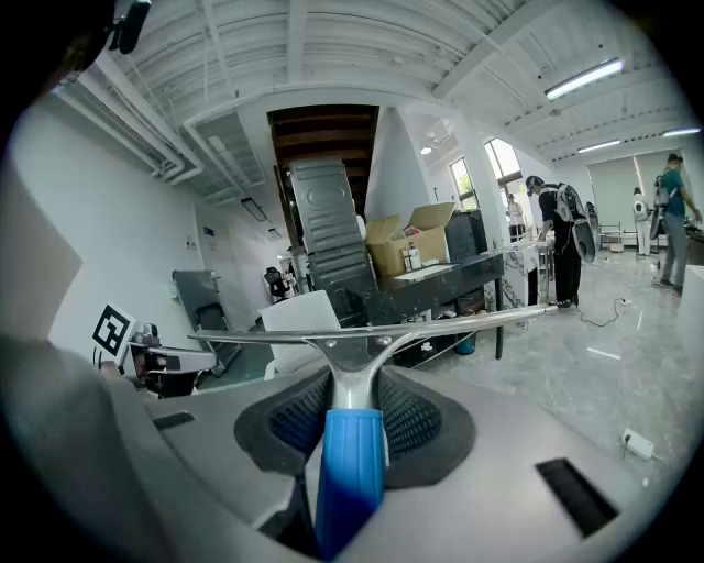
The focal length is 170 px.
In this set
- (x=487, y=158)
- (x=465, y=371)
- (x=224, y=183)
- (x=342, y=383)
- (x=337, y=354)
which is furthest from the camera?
(x=224, y=183)

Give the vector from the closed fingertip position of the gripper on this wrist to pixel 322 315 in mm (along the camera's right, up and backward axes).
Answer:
(-215, -182, -1045)

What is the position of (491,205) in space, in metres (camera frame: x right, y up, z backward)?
(1.805, 1.014, -1.712)

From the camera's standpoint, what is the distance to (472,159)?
1691mm

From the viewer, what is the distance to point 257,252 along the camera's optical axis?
4601mm

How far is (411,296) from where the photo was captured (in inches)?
30.00

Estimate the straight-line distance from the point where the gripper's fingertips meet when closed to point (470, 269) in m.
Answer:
1.023

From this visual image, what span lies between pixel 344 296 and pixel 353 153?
2164mm

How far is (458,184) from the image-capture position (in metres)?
2.981

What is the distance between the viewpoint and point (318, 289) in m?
1.429

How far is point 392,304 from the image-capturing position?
73.6cm

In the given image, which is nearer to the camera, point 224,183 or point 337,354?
point 337,354

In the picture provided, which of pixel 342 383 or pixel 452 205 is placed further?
pixel 452 205

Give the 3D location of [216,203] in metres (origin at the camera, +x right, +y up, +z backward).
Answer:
(-2.551, 1.443, -2.386)

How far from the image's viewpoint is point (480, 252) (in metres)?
2.053

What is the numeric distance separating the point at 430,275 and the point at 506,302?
1.319 metres

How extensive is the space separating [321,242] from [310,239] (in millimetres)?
98

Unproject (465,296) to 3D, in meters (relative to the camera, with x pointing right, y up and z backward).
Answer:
(1.210, -0.157, -1.605)

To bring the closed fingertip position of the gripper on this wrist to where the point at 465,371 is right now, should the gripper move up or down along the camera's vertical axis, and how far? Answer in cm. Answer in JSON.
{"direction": "down", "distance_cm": 69.5}

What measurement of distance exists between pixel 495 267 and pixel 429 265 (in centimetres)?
50.0

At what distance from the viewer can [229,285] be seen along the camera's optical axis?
8.364ft

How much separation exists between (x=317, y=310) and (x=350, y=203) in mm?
1002

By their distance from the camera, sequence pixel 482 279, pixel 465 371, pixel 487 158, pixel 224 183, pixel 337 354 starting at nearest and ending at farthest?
pixel 337 354 → pixel 482 279 → pixel 465 371 → pixel 487 158 → pixel 224 183

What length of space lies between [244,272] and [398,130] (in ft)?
12.811

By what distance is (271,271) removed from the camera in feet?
15.275

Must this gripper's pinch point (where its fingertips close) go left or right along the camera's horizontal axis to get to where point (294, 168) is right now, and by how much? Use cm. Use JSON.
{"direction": "left", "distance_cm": 53.6}

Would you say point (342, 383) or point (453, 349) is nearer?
point (342, 383)
